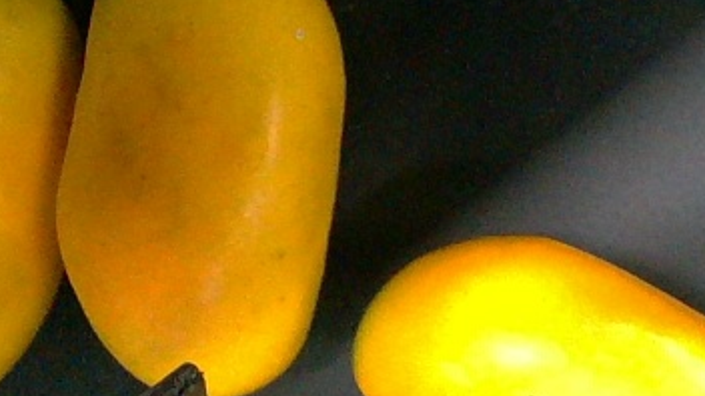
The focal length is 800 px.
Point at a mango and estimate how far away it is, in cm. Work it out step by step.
Position in the image: (209, 123)
Opposite edges: (75, 123), (337, 172)
Size in pixels = √((337 − 75)² + (172 − 123)²) = 267 px
Physical size ≈ 5.8 cm
Depth = focal length × physical size ÷ size in pixels = 800 × 5.8 ÷ 267 = 17.4 cm
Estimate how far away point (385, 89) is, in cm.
21.3
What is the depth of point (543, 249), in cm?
17.6
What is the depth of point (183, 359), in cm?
17.0
